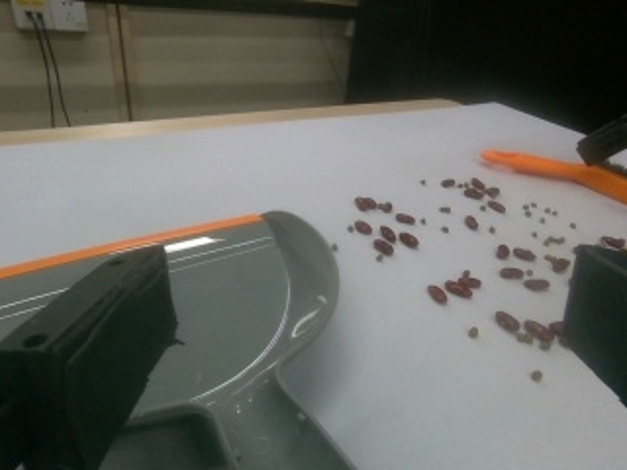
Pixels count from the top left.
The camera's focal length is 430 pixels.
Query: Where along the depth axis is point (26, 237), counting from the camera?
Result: About 25.7 centimetres
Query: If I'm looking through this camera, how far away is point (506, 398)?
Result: About 19.1 centimetres
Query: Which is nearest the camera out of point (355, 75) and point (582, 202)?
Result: Point (582, 202)
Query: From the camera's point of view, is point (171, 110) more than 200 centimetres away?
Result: No
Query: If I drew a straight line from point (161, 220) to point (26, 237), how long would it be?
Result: About 7.7 centimetres
